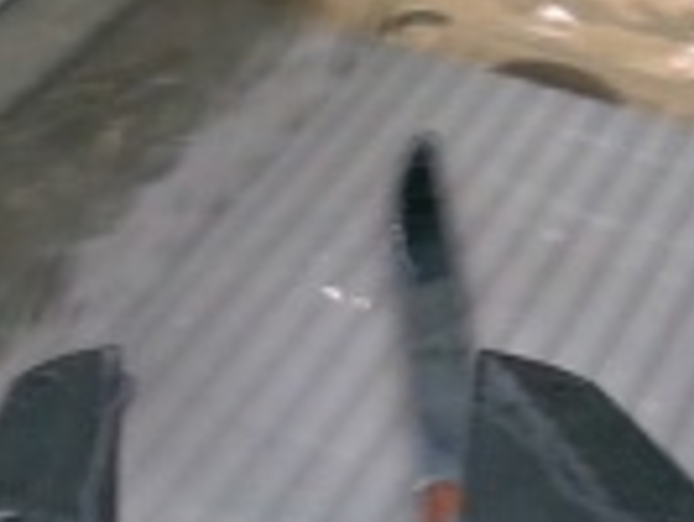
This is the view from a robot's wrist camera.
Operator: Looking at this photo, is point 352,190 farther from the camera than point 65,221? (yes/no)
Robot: Yes.
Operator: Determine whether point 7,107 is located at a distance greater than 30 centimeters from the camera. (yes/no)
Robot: No.
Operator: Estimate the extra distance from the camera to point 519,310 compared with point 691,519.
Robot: 19.7 centimeters.
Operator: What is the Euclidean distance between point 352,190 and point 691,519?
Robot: 22.7 centimeters.
